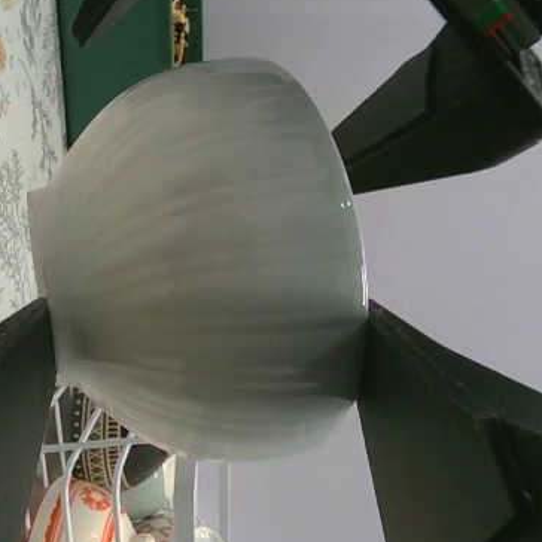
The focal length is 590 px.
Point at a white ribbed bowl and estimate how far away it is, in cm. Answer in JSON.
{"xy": [198, 246], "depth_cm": 12.3}
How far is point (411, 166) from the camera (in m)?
0.156
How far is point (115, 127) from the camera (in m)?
0.144
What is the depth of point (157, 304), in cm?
12.6
